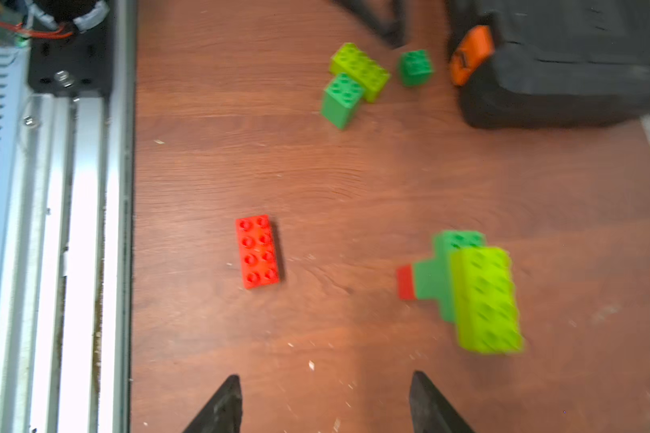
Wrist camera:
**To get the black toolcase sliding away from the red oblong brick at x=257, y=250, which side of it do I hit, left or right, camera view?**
left

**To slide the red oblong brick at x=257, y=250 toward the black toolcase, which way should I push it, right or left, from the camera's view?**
right

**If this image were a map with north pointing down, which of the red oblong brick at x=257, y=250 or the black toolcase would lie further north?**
the red oblong brick

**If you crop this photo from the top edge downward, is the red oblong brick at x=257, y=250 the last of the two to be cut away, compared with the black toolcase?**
yes

